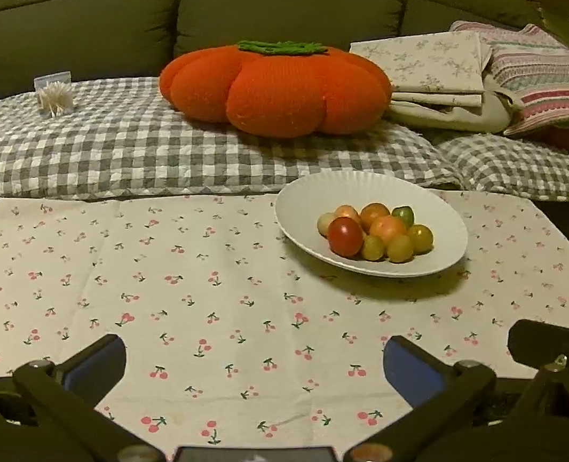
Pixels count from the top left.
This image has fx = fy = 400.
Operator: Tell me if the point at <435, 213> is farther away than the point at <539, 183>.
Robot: No
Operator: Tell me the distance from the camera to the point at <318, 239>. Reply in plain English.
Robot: The estimated depth of the point at <318, 239> from the camera is 16.5 inches.
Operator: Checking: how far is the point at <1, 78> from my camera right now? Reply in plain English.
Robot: The point at <1, 78> sits 32.7 inches from the camera.
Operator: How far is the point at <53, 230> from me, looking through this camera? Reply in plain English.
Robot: Looking through the camera, the point at <53, 230> is about 16.7 inches away.
